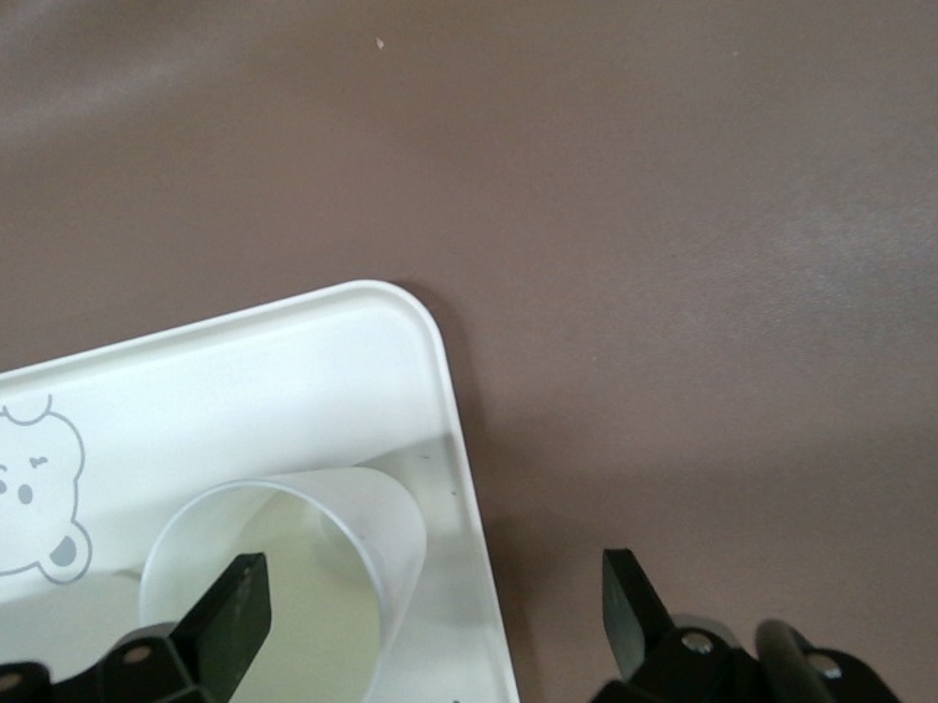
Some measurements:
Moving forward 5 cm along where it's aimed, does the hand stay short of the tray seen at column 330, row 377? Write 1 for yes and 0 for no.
1
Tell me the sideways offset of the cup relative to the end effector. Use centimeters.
left by 2
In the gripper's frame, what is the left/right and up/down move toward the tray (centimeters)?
left by 5, then up by 4
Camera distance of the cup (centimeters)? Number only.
16
